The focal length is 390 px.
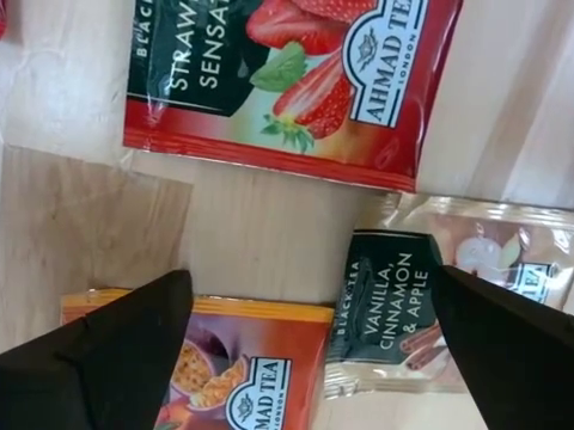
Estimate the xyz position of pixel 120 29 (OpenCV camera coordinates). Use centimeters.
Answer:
(-3.3, -3.6, 7.5)

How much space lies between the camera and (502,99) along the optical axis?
0.298 ft

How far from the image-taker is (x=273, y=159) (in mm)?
86

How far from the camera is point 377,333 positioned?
0.341ft

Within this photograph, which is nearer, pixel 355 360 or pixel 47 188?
pixel 47 188

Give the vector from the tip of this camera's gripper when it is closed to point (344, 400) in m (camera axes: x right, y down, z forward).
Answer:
(0.009, 0.033, 0.001)

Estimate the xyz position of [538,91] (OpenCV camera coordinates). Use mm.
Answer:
(59, -29, 92)

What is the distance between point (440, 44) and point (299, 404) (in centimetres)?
9.8

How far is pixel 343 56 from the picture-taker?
8.1 cm

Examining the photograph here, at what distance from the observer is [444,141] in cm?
9.2

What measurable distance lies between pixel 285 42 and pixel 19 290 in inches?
3.18

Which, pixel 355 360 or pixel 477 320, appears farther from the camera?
pixel 355 360

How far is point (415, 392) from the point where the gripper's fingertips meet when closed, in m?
0.043

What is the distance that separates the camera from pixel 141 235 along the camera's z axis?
3.45 inches

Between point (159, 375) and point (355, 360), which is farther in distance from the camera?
point (355, 360)

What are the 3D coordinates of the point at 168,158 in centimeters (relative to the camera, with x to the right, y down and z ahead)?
(-2.6, -1.2, 8.4)

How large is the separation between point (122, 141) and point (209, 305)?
0.043m

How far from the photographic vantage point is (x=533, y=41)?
0.288 feet

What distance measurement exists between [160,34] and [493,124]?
0.077 meters

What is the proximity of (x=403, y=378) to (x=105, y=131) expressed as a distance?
3.94 inches

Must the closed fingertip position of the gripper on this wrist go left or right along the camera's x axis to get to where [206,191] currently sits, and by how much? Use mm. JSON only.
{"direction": "left", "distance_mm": 26}

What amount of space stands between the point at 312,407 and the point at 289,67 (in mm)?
90

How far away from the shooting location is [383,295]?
101mm

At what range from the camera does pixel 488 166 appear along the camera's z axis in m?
0.095

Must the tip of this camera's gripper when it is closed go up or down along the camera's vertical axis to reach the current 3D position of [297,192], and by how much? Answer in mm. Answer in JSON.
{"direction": "up", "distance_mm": 25}
